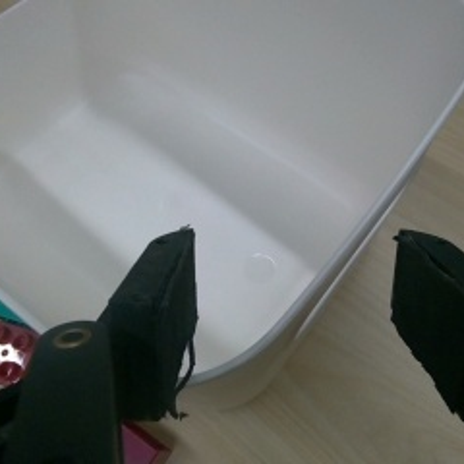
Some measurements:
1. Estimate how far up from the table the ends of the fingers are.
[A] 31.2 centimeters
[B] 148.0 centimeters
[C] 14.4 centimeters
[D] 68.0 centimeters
C
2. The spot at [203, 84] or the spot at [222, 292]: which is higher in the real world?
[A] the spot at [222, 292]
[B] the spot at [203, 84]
B
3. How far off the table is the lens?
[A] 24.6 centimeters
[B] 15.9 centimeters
A
